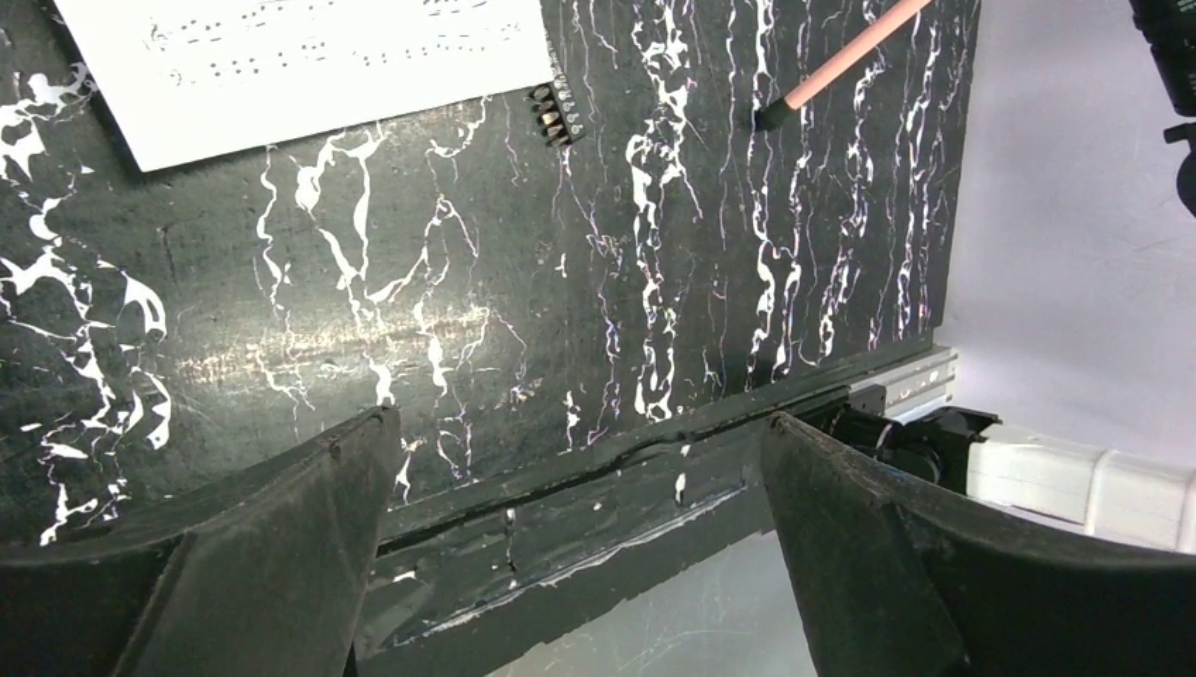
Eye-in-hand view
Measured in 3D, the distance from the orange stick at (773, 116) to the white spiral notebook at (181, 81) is 399 millimeters.
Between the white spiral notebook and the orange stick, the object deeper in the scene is the orange stick.
